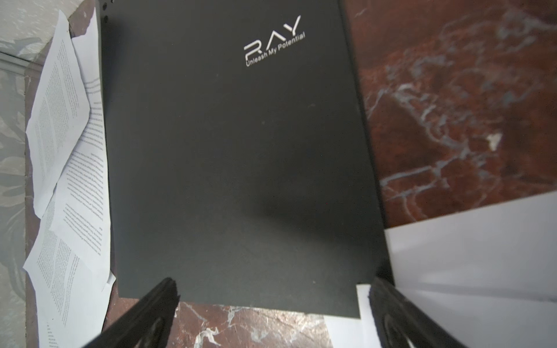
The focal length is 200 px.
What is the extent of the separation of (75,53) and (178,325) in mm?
390

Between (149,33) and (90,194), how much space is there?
221 mm

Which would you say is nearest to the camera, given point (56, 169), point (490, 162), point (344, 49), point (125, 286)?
point (490, 162)

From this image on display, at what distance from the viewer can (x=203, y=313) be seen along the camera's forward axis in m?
0.16

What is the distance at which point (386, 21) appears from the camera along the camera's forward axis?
0.10 metres

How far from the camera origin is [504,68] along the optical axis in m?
0.08

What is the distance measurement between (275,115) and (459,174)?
0.10 m

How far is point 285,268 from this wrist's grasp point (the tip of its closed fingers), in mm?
30

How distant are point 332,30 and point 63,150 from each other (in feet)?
1.45

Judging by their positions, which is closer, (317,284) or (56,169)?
(317,284)

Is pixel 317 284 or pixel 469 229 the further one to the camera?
pixel 317 284

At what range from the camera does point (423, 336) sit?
62 mm

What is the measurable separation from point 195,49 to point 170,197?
0.382 ft

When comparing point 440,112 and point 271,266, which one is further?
point 271,266

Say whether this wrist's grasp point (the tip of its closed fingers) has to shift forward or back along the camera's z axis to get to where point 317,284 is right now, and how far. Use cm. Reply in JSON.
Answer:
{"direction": "forward", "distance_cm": 1.8}

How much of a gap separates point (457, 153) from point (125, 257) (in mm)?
264

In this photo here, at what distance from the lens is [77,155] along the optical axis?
299 mm

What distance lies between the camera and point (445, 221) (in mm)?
86

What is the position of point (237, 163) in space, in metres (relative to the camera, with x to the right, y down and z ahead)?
(-0.024, -0.008, 0.141)

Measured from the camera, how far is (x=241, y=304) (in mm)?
139

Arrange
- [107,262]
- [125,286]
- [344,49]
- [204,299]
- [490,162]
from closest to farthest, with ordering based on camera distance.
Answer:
1. [490,162]
2. [344,49]
3. [204,299]
4. [125,286]
5. [107,262]

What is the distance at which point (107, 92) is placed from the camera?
212 millimetres

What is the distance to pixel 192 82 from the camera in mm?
159

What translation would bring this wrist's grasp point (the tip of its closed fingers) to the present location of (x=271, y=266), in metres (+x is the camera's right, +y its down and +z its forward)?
(0.001, 0.005, 0.033)

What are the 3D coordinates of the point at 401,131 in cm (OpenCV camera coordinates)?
(6.4, -2.0, 9.5)

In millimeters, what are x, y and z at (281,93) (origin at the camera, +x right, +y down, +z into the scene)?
(6, -49, 125)

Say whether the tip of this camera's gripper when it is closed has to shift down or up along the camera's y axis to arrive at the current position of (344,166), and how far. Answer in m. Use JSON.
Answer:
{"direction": "up", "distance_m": 0.055}
